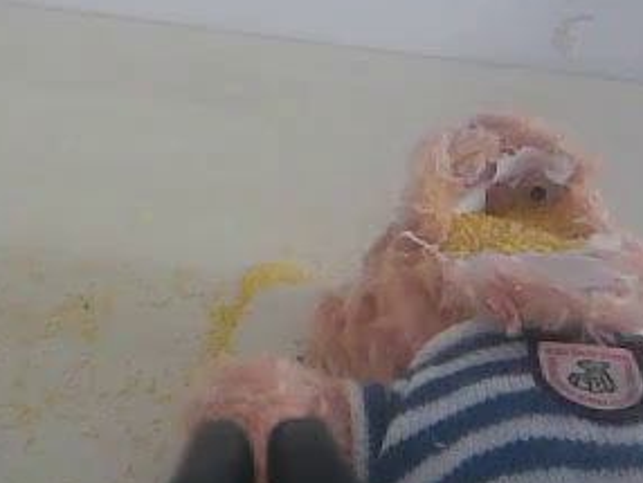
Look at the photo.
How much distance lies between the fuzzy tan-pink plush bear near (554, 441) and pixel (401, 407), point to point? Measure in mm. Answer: Around 46mm, point to point.
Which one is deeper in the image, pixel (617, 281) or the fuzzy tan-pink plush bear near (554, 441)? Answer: I think pixel (617, 281).
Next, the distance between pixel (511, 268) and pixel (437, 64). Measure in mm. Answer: Looks like 371mm.
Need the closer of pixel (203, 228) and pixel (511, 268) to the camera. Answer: It looks like pixel (511, 268) is nearer.
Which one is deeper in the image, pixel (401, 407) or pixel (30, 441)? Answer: Pixel (30, 441) is the more distant one.
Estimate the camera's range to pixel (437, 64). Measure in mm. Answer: 696mm from the camera.
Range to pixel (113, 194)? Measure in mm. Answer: I'd say 523mm.
